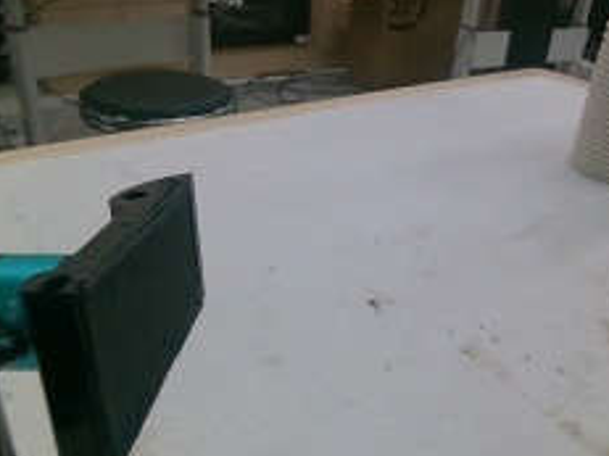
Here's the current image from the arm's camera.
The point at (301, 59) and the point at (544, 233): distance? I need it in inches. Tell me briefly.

approx 107.7 in

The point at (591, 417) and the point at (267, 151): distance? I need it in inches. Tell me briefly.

approx 11.5 in

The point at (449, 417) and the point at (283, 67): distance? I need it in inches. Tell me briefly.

approx 111.5 in

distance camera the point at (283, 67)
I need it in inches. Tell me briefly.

Approximately 114.2 in.

